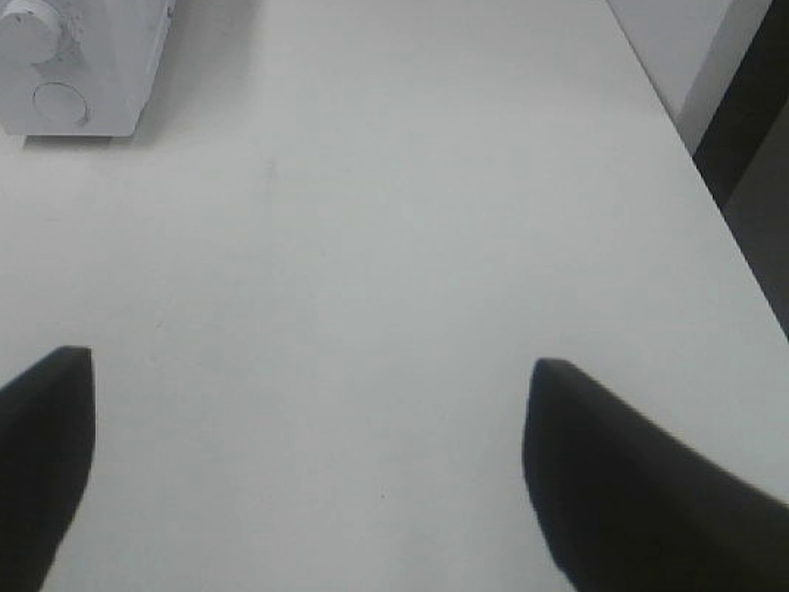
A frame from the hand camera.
Operator: If a vertical line through the gripper splits the frame and I delete the piece lacking the timer knob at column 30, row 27, is it the left or right piece that gets deleted?
Robot: right
Operator: Of right or left, which half of the picture lacks the timer knob?
Robot: right
